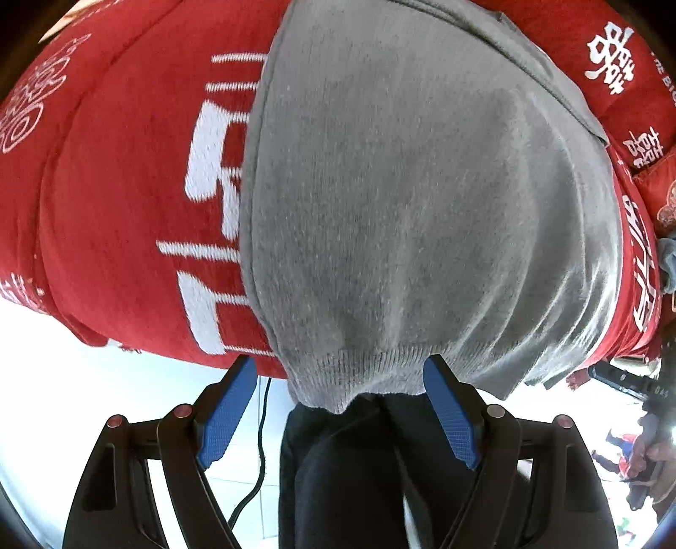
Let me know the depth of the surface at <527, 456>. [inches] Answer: 2.2
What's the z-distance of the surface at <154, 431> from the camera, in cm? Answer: 6.0
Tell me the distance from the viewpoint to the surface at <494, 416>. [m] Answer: 0.066
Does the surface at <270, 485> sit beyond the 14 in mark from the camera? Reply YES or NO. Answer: YES.
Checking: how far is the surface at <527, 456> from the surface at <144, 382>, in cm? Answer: 99.2
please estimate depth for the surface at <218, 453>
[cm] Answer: 7.0
